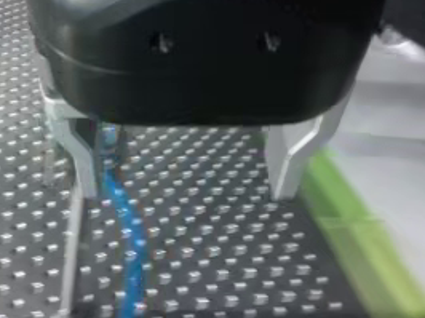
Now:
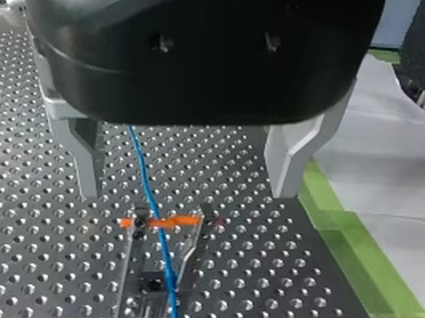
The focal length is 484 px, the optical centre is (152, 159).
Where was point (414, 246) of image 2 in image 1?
[365, 160]
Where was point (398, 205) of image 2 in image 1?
[352, 124]
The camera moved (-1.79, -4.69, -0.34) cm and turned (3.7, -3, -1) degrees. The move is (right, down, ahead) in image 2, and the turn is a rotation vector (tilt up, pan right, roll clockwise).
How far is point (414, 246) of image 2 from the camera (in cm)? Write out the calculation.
In image 1: (365, 160)
Lens distortion: small
Corrected for the turn = (365, 160) rotated by (-3.7, 3, 1) degrees = (396, 196)
Disparity in y = 196 - 246 = -50 px
Pixels from centre = 196 - 159 = 37 px
Depth = (focal length * move down - pixels from centre * move ahead) / disparity = (484 * (-4.69) - 37 * (-0.34)) / (-50) = (-2269.96 - (-12.58)) / (-50) = -2257.38 / (-50) = 45.1 cm
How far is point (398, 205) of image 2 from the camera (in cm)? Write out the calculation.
In image 1: (352, 124)
Lens distortion: small
Corrected for the turn = (352, 124) rotated by (-3.7, 3, 1) degrees = (382, 159)
Disparity in y = 159 - 205 = -46 px
Pixels from centre = 159 - 159 = 0 px
Depth = (focal length * move down - pixels from centre * move ahead) / disparity = (484 * (-4.69) - 0 * (-0.34)) / (-46) = (-2269.96 - 0) / (-46) = -2269.96 / (-46) = 49.3 cm
